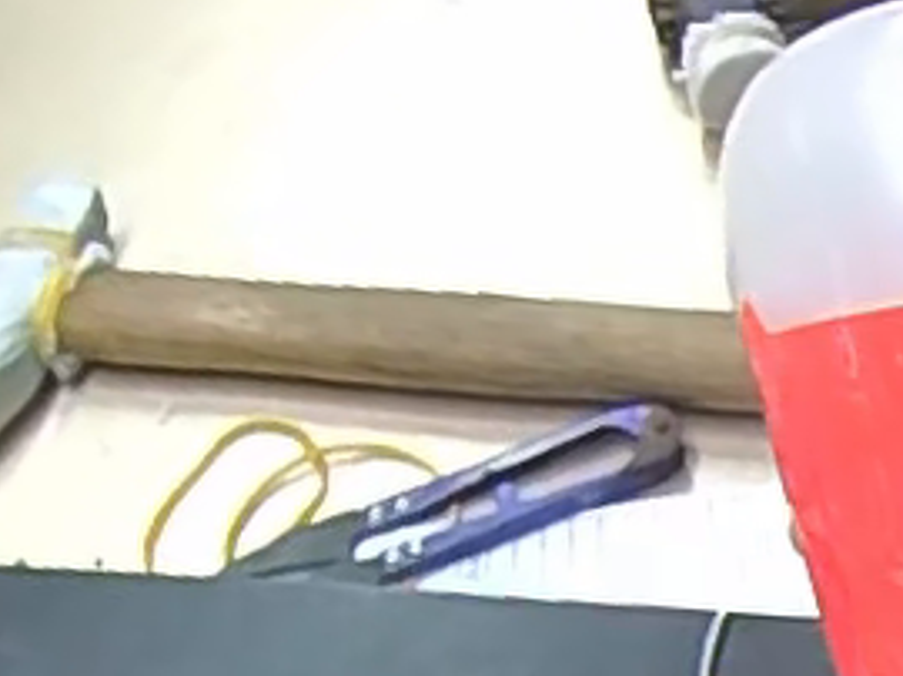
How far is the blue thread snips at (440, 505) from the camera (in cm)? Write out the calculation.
Endpoints: (228, 573), (670, 413)
True span: about 10.3 cm
Span in the image = sqrt((670 - 228)^2 + (573 - 413)^2) = 470 px
Focal length: about 1930 px
Depth = focal length * true span / span in the image = 1930 * 10.3 / 470 = 42.3 cm
